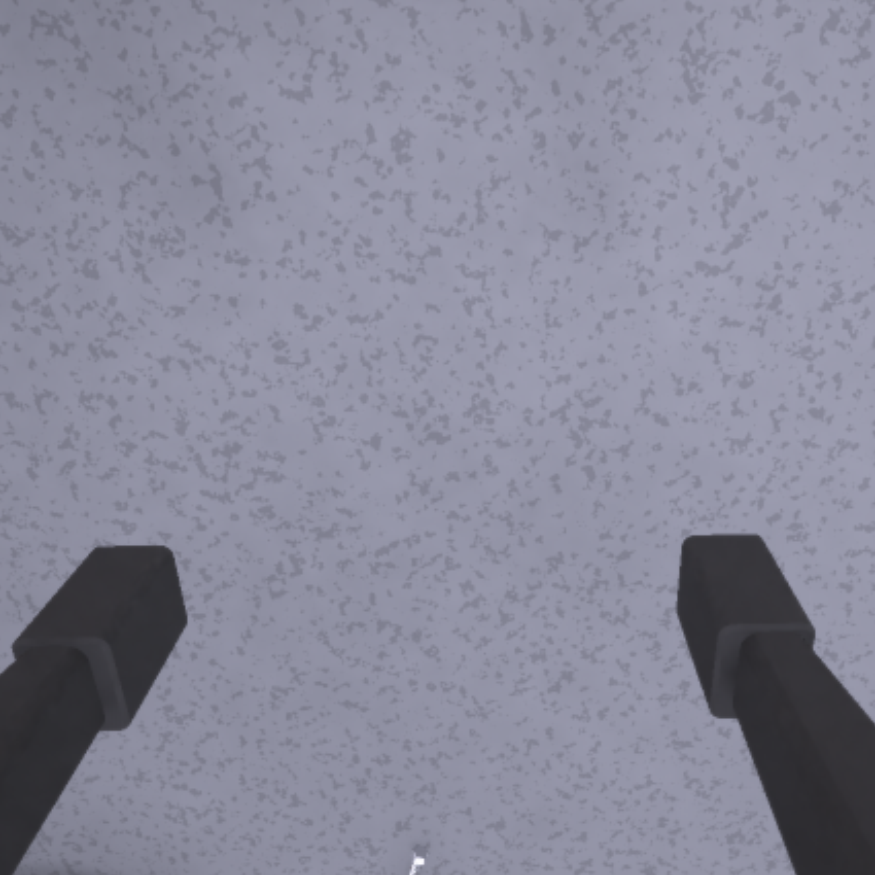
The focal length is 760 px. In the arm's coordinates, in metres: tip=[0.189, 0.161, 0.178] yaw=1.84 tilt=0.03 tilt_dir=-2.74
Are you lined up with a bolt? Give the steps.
Bolt: at (416, 865)
Going straight down, the gripper lands at: (462, 364)
Gap right in the picture ≈ -0.021 m
Gap up in the picture ≈ -0.166 m
Picture right, in the arm's axes = (cos(yaw), sin(yaw)) = (cos(1.84), sin(1.84)) = (-0.266, 0.964)
Picture up, in the arm's axes = (-sin(yaw), cos(yaw)) = (-0.964, -0.266)
Move = gap right · picture right + gap up · picture up = -0.021 · (-0.266, 0.964) + (-0.166) · (-0.964, -0.266) = (0.166, 0.024) m
Goal = tip + move = (0.189, 0.161) + (0.166, 0.024) = (0.355, 0.185) m
Distance to move = √(0.166² + 0.024²) = 0.168 m
Lined up (within 0.02 m)? 0.168 ≥ 0.02, so no
